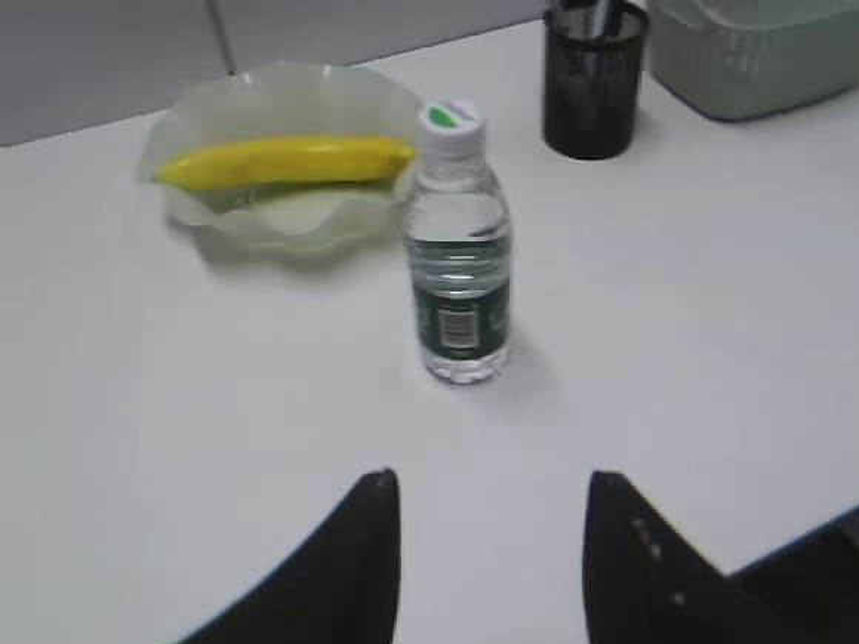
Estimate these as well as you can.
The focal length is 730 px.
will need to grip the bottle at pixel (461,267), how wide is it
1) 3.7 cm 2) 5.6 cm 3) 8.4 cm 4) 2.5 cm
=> 2) 5.6 cm
